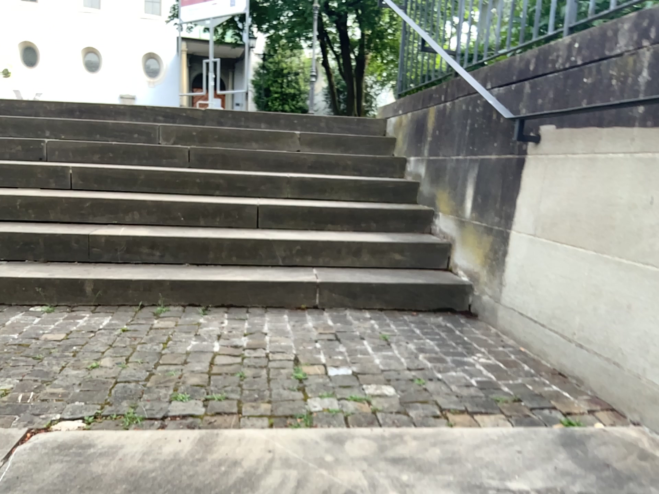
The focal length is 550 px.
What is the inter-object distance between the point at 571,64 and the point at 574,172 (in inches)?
16.9

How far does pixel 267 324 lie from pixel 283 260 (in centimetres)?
49

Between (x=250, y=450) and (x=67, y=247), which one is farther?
(x=67, y=247)

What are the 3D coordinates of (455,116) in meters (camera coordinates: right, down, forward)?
(0.74, -0.74, 3.10)

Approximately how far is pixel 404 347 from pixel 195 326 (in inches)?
34.3

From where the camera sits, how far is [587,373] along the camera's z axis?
5.87 feet

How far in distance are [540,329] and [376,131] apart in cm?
277

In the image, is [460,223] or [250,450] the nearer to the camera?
[250,450]

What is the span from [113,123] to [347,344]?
9.72 feet

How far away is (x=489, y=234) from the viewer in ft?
8.44

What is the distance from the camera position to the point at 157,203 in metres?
3.19

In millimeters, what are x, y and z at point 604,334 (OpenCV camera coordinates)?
(872, 271, 1720)

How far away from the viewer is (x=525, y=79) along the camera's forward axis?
2383mm

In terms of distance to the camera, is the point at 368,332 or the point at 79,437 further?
the point at 368,332

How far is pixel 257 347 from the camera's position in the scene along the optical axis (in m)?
2.11

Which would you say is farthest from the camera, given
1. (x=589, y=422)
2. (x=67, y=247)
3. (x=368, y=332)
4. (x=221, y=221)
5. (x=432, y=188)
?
(x=432, y=188)

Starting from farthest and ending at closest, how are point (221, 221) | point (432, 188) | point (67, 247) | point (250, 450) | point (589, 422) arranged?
1. point (432, 188)
2. point (221, 221)
3. point (67, 247)
4. point (589, 422)
5. point (250, 450)

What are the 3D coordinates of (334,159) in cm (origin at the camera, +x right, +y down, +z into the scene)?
(8, -63, 400)

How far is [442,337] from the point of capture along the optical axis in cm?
239

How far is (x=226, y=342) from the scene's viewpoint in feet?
7.07

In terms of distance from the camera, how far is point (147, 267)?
2611mm

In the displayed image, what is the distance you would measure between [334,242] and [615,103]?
153 centimetres

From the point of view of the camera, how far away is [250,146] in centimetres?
411
